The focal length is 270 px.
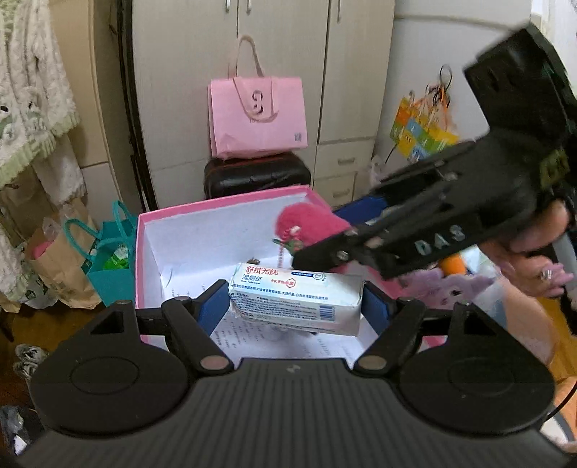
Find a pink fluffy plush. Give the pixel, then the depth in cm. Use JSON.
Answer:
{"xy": [307, 223], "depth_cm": 17.8}

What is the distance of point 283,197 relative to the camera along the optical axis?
324mm

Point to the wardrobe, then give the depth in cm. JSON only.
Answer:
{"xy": [281, 47], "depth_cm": 82.0}

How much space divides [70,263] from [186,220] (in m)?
0.75

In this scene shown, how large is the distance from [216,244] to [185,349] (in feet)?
0.87

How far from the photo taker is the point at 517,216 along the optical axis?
0.08m

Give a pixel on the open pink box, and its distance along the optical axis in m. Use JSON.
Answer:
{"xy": [231, 211], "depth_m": 0.305}

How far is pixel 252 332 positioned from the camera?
28.2 centimetres

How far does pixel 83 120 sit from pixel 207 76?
0.51m

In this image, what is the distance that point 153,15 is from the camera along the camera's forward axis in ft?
1.85

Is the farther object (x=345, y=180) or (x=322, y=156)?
(x=345, y=180)

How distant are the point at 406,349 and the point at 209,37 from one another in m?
0.95

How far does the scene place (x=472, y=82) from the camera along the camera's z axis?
13.5 cm

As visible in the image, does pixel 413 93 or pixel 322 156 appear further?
pixel 322 156

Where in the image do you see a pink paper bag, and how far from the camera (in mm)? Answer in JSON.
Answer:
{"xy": [258, 115], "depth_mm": 832}

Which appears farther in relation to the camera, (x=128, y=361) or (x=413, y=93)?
(x=413, y=93)

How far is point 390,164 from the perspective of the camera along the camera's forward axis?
4.091ft

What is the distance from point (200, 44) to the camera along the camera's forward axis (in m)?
0.70

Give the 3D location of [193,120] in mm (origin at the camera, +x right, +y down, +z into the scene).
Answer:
(-341, -355, 848)

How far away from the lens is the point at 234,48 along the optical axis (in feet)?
2.48

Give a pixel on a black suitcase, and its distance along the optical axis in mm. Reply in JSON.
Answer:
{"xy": [256, 176], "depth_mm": 858}

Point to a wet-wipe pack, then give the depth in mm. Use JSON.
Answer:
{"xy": [296, 299], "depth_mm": 139}

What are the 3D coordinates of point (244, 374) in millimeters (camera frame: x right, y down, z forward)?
(-11, 35, 54)
